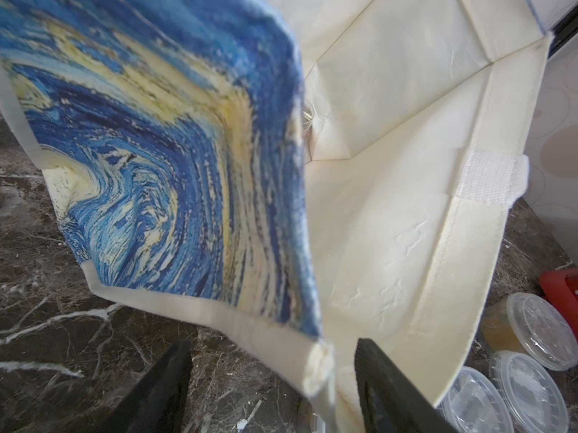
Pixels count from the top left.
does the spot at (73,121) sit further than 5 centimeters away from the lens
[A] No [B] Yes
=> [B]
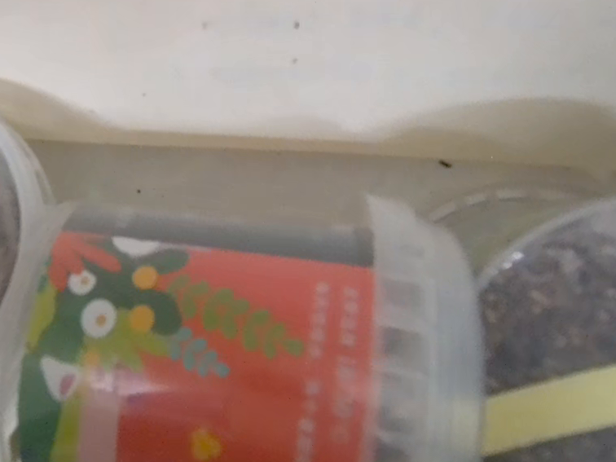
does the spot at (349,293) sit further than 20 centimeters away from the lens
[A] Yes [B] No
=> [B]
